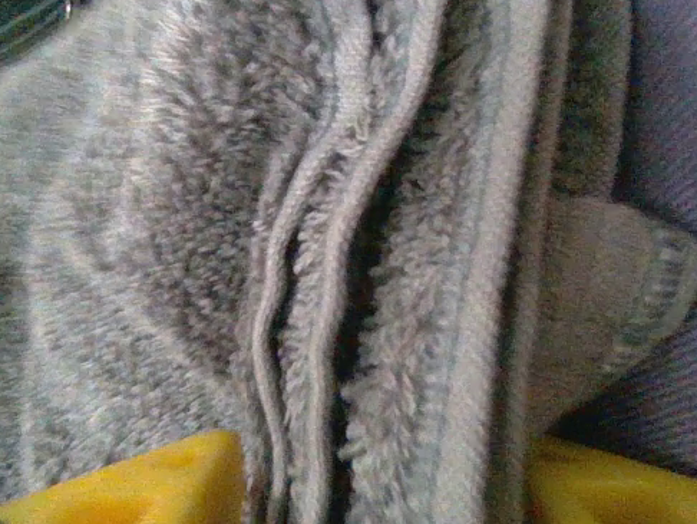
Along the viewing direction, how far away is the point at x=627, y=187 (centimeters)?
7.7
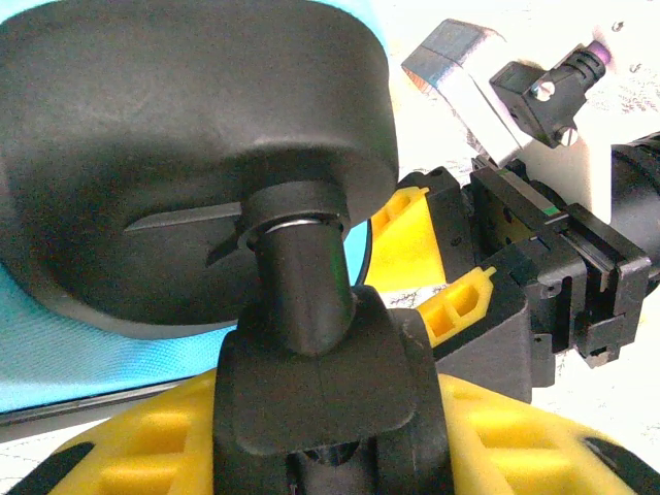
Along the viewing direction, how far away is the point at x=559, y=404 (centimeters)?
28.1
